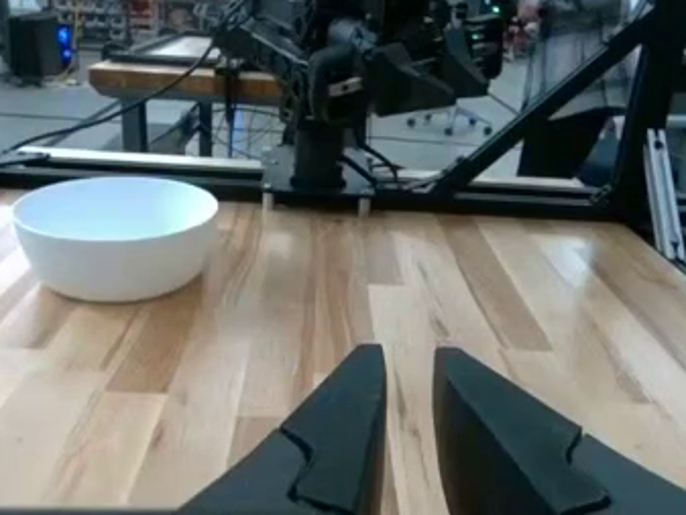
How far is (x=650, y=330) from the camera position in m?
0.514

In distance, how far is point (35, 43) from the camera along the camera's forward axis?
161.88 inches

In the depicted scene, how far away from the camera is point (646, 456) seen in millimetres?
371

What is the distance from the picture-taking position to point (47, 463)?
0.338 meters

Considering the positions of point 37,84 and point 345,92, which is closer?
point 345,92

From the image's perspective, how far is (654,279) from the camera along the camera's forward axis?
24.10 inches

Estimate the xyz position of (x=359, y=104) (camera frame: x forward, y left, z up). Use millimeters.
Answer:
(596, -15, 137)

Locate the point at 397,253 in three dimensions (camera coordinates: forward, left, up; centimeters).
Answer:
(63.0, -5.3, 0.3)

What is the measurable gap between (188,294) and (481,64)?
0.336 metres

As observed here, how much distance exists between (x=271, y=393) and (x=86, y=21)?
4294mm

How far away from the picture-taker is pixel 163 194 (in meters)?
0.615

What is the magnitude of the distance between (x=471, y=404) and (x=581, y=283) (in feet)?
1.793

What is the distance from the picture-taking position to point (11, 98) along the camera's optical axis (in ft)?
14.024

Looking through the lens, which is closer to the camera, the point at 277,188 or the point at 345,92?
the point at 345,92

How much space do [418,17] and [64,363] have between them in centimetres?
40.0

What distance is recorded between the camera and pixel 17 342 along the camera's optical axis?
1.443ft

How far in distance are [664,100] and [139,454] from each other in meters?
0.656

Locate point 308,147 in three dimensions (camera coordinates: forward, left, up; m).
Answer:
(0.712, 0.037, 0.117)

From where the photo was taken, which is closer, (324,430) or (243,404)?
(324,430)

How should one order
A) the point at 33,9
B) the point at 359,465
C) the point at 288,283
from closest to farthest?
1. the point at 359,465
2. the point at 288,283
3. the point at 33,9

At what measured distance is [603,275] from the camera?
615 mm

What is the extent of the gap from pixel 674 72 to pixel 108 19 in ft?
13.213

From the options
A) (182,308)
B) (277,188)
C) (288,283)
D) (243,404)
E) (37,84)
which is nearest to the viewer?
(243,404)
